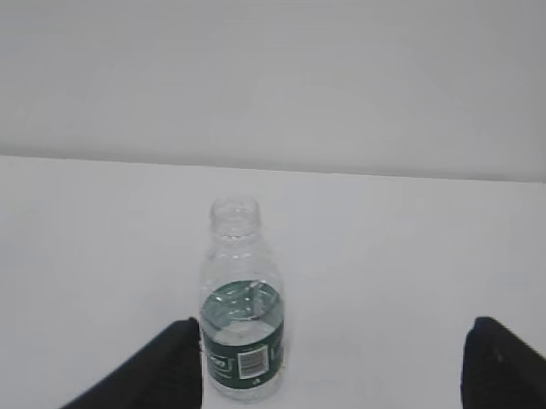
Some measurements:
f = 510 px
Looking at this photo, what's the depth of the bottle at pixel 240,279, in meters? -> 0.319 m
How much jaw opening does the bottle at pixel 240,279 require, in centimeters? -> 5.3 cm
